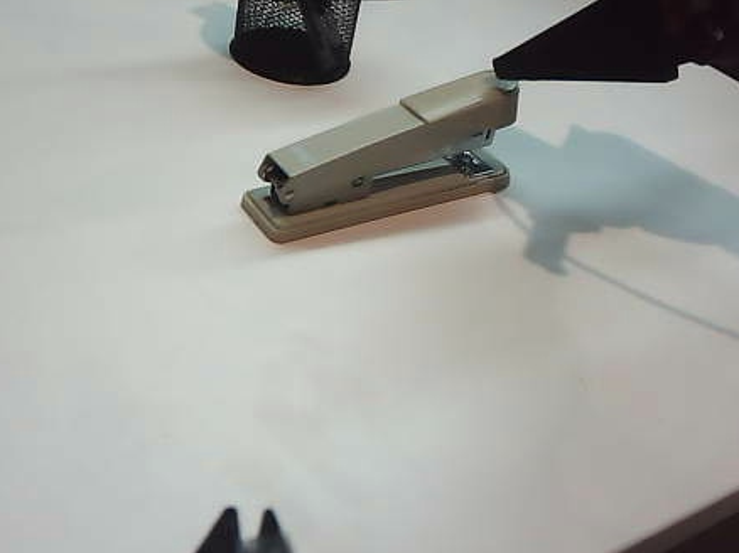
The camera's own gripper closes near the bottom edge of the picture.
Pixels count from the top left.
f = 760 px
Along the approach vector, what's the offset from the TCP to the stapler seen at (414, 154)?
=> Looks like 28.8 centimetres.
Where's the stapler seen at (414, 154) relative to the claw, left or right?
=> The stapler seen at (414, 154)? right.
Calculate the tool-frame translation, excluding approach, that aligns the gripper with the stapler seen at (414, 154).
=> It's 5.3 centimetres to the right and 7.2 centimetres down in the gripper's frame.
